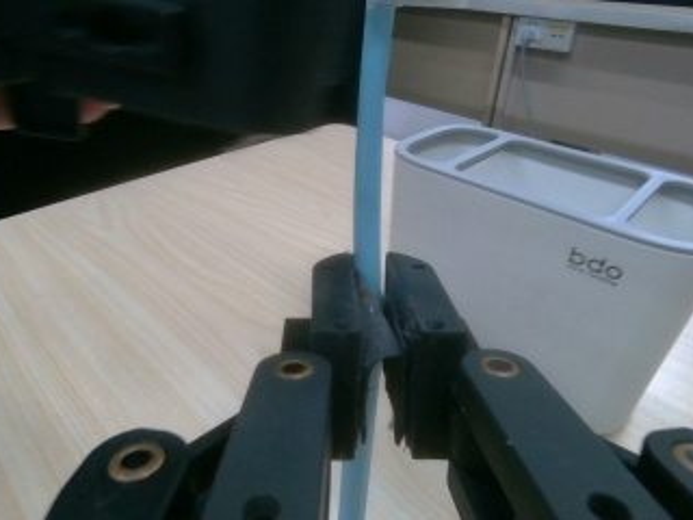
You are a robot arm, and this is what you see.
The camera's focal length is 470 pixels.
<question>Which is at less depth: the point at <226, 241> or the point at <577, 326>?</question>
<answer>point at <577, 326></answer>
<question>What is the depth value of the holder @ <557, 302> (mm)? Just the number.</question>
<answer>209</answer>
<question>The point at <312, 373> — depth (mm)? Just the number.</question>
<answer>68</answer>
